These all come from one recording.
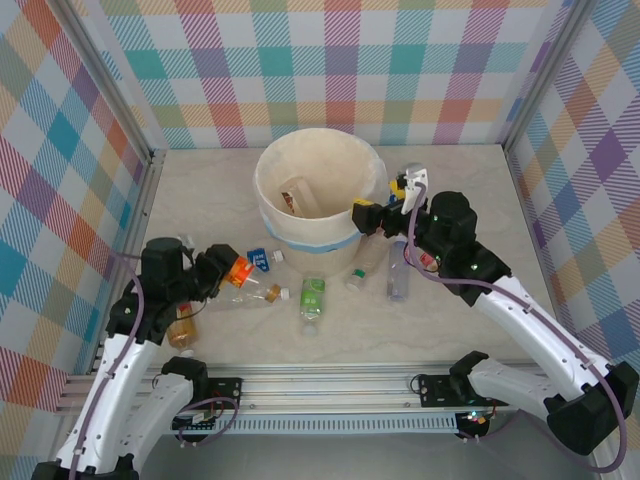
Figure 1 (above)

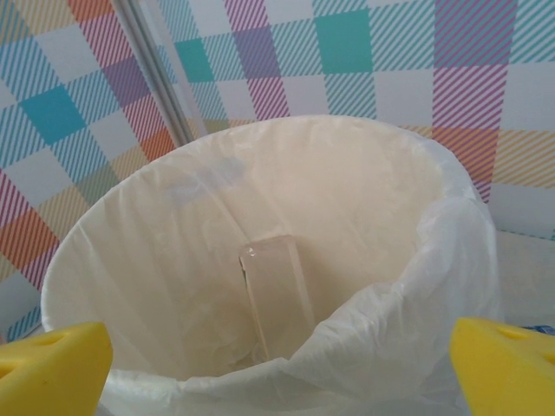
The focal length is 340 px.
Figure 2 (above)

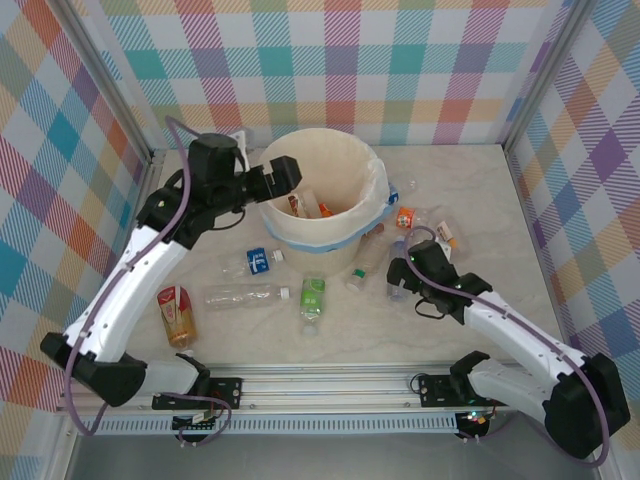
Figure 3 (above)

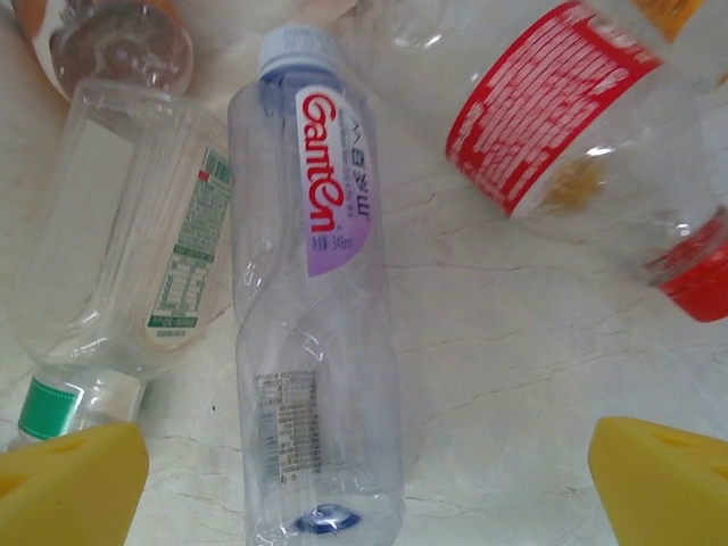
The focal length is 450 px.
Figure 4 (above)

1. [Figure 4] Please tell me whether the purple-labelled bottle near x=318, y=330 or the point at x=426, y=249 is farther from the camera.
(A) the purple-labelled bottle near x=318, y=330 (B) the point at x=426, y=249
B
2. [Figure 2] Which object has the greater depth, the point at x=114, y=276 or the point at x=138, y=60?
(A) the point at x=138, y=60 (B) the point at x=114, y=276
A
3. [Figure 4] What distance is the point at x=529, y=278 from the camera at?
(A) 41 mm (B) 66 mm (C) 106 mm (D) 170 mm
D
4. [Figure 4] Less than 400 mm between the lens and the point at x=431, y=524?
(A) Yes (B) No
A
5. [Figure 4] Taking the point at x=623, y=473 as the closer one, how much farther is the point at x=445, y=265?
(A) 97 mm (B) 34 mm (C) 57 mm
A
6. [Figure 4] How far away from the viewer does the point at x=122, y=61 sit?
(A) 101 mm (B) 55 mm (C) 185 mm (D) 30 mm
C
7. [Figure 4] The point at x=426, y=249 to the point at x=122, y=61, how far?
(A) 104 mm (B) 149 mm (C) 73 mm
B
